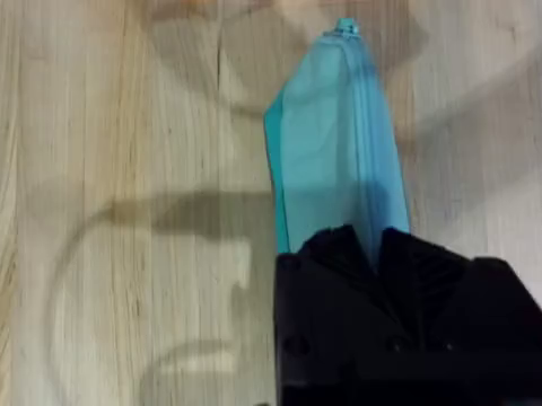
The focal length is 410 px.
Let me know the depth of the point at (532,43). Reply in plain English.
The image puts the point at (532,43) at a depth of 296 mm.
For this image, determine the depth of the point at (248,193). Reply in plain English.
The point at (248,193) is at a depth of 281 mm.
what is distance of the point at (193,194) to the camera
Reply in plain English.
From where the picture was taken, the point at (193,194) is about 280 mm away.
